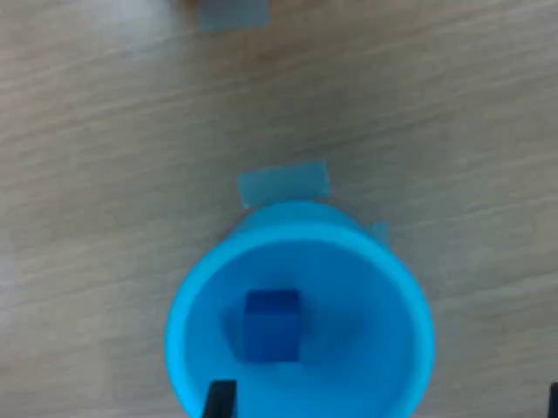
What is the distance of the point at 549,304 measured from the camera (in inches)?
10.68

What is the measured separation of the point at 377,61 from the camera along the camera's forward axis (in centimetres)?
24.4

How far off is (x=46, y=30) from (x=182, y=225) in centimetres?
10.9

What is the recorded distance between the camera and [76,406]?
0.294 m

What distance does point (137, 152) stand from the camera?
0.847 ft

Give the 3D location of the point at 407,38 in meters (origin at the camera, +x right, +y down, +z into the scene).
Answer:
(0.058, -0.077, 0.241)

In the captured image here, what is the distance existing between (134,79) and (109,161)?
0.041m

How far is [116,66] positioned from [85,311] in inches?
4.96

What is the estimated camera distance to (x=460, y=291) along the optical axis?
27.1cm

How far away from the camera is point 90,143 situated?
25.8 cm

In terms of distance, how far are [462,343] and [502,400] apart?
4.0cm

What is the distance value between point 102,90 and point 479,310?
215mm

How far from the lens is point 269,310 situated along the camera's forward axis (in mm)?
246

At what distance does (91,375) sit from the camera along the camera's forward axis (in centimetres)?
28.9

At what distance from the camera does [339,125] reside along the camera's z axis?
0.252 metres

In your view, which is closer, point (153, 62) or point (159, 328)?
point (153, 62)

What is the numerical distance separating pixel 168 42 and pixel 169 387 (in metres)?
0.178

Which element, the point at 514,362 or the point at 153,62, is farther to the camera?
the point at 514,362

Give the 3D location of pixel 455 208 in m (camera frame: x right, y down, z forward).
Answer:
(0.086, -0.001, 0.260)

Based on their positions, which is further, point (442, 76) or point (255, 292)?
point (255, 292)

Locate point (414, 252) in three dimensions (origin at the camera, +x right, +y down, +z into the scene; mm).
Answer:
(68, 21, 267)
